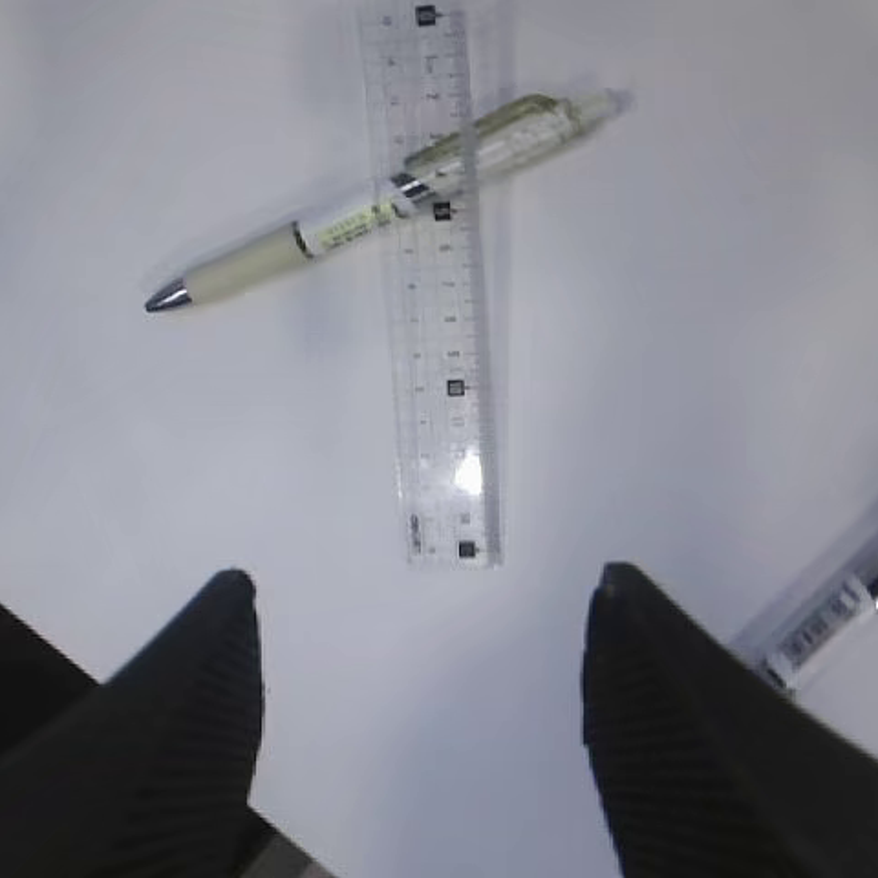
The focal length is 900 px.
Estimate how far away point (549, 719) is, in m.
0.28
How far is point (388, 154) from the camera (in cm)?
25.9
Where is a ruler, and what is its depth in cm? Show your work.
Pixel: (414, 50)
Endpoints: (384, 289), (483, 281)
Size in pixels = sqrt((483 - 384)^2 + (289 - 281)^2) = 99 px
Physical size ≈ 2.9 cm
Depth = focal length * physical size / size in pixels = 900 * 2.9 / 99 = 26.4 cm
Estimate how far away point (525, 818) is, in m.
0.28
